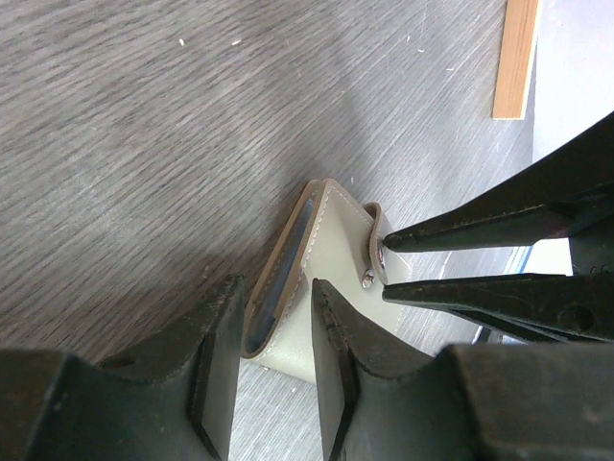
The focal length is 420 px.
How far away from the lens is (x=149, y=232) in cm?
11.9

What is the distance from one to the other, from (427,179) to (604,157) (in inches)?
6.02

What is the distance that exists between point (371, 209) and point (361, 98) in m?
0.053

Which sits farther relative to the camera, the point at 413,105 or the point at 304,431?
the point at 413,105

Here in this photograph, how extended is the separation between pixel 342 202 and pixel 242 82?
60 millimetres

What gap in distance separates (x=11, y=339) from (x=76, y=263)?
0.023 meters

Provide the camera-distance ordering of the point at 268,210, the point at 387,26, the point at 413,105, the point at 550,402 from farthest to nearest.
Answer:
1. the point at 413,105
2. the point at 387,26
3. the point at 268,210
4. the point at 550,402

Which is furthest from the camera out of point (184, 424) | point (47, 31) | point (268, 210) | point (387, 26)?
point (387, 26)

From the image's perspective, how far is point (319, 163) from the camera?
7.07 inches

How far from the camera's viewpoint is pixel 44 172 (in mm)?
94

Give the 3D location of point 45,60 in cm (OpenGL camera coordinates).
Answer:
(-5.9, 3.9, -9.0)

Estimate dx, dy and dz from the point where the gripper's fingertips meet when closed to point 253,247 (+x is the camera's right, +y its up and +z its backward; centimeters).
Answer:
(-0.8, 1.3, -0.6)

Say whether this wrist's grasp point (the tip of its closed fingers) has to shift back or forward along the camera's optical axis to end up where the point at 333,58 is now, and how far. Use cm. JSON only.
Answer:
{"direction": "forward", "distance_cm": 2.7}

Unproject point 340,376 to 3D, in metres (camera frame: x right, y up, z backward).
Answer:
(0.006, -0.025, -0.073)

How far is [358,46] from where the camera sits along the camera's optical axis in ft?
0.619

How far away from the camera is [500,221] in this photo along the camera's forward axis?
0.153 meters

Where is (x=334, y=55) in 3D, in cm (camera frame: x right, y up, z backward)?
(1.1, 7.4, -17.5)

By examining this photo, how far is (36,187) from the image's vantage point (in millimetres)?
93

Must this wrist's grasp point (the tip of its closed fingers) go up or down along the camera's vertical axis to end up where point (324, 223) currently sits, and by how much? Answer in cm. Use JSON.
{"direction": "up", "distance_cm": 2.2}

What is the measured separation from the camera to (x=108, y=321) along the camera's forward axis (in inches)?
4.45

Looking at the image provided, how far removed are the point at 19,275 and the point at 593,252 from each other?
0.191 meters

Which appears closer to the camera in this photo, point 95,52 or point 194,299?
point 95,52

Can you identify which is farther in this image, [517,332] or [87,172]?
[517,332]

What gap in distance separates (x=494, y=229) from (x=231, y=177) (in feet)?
0.330

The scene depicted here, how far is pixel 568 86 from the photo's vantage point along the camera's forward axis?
0.494 meters

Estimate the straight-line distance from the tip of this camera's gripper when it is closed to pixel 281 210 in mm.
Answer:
31

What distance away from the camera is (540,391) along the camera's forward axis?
0.109ft
